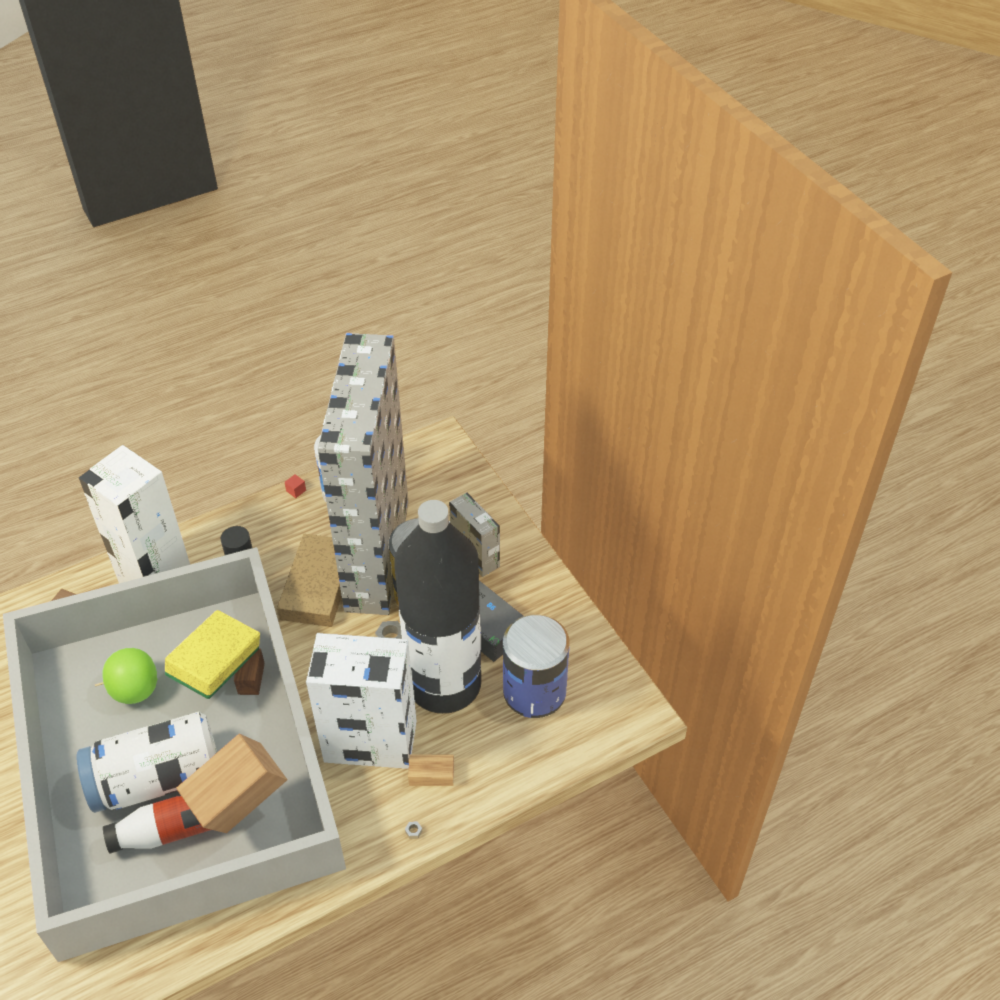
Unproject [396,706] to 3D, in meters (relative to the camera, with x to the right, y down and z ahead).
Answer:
(-0.108, 0.215, 1.298)

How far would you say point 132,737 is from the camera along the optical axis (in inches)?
52.66

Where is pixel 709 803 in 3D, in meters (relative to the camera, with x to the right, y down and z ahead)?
(0.318, 0.460, 1.887)

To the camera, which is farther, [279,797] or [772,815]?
[772,815]

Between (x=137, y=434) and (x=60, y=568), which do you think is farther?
(x=137, y=434)

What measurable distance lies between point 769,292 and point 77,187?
7.674ft

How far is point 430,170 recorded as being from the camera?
3.281 meters

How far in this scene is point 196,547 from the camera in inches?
63.28

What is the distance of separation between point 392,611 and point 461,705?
0.545 ft

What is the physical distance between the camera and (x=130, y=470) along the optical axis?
1423mm

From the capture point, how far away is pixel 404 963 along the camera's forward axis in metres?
1.911

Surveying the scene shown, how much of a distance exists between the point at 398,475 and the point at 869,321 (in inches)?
25.00

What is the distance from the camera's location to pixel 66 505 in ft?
8.269

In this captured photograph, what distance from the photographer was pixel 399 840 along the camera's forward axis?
1.342 metres

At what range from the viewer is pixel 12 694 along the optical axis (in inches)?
54.15

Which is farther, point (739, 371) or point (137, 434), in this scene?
point (137, 434)

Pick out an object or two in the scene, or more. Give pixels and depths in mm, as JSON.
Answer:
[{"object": "jar", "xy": [144, 762], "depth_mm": 1320}, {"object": "can", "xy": [535, 665], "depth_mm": 1358}]

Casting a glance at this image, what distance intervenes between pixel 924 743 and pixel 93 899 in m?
1.446
